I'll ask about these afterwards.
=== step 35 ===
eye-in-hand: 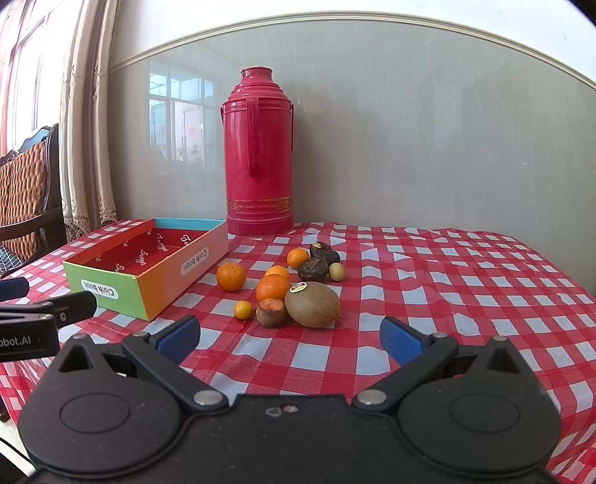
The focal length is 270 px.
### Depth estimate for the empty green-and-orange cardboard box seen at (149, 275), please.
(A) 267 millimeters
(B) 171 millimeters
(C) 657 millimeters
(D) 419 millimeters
A

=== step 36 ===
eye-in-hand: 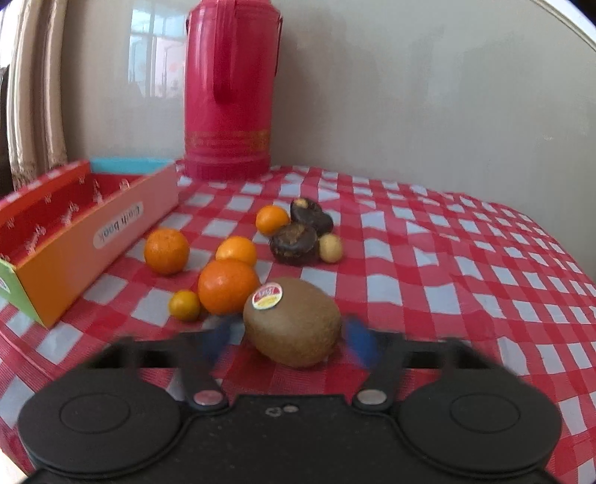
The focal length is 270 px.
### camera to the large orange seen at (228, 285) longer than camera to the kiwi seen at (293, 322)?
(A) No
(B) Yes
B

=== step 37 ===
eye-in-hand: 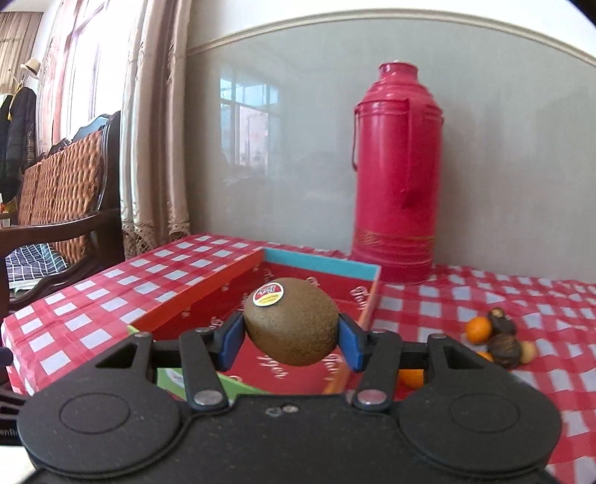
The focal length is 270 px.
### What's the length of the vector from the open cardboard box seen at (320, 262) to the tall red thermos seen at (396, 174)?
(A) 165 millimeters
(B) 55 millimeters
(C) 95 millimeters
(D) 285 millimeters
A

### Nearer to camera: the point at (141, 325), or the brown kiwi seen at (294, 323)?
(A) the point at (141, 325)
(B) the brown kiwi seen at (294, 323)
B

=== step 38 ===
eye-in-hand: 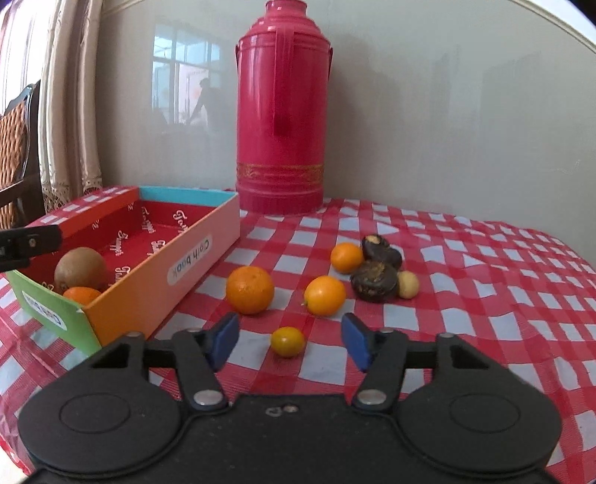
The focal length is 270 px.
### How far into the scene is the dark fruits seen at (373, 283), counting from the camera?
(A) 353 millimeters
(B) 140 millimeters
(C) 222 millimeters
C

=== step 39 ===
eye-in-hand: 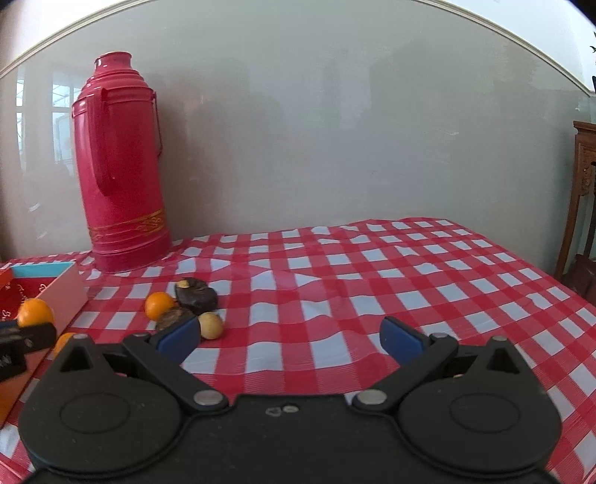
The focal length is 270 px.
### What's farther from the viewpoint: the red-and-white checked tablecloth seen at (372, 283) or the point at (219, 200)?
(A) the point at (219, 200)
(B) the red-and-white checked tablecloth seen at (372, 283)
A

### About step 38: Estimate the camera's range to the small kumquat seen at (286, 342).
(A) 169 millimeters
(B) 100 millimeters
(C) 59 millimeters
A

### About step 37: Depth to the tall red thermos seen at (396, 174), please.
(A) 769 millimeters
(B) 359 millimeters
B

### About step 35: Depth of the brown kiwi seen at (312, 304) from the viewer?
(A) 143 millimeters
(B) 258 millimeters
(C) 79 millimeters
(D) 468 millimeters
B

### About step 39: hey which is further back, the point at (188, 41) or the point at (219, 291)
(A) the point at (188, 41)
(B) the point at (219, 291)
A

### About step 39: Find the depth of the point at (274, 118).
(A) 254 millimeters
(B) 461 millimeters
B

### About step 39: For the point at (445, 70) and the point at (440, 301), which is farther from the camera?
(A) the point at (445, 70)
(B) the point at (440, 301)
A

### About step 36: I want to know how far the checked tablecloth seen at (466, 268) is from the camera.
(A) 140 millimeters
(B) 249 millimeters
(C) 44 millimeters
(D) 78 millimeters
B

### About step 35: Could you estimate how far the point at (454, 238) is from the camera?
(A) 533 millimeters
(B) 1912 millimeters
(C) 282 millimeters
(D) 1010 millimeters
A

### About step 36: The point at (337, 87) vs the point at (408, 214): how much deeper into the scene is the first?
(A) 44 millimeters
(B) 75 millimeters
B

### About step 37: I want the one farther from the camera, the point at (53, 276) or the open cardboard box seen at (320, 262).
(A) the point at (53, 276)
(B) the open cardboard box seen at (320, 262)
A

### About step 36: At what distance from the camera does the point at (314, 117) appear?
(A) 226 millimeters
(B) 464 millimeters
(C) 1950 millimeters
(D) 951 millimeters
B

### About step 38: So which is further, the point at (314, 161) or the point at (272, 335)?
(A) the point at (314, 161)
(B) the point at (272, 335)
A

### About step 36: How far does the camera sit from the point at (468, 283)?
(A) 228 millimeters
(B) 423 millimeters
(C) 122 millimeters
A

